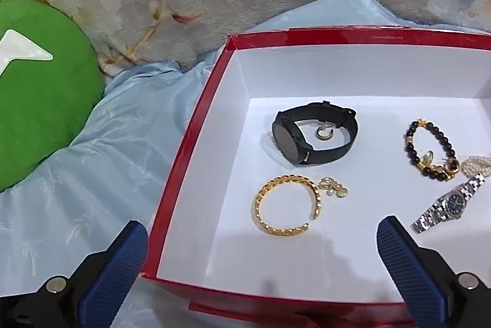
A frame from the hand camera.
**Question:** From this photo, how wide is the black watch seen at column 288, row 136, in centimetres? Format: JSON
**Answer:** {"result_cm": 8.4}

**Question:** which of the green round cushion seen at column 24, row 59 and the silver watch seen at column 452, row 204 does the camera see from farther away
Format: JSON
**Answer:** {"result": "green round cushion"}

